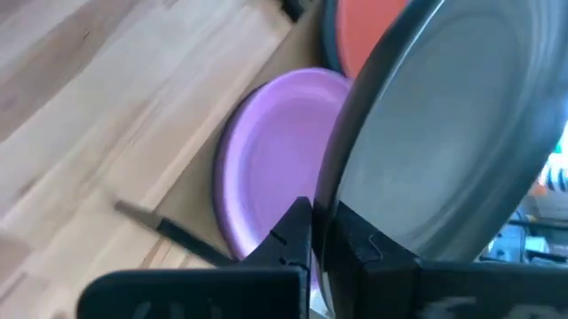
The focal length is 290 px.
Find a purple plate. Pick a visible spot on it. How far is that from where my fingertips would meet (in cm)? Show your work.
Where the fingertips would meet: at (317, 209), depth ~ 10.9 cm
Purple plate: at (275, 137), depth ~ 25.8 cm
Ahead = object depth - fingertip depth = 25.8 - 10.9 = 14.9 cm
Right of the fingertips ~ -2.3 cm
Down from the fingertips ~ -3.8 cm
Distance = sqrt(ahead**2 + right**2 + down**2) = sqrt(14.9**2 + (-2.3)**2 + (-3.8)**2) = 15.5 cm
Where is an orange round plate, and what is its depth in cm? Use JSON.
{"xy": [366, 16], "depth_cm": 31.7}
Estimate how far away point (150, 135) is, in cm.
35.0
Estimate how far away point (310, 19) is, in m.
0.32
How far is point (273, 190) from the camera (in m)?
0.26
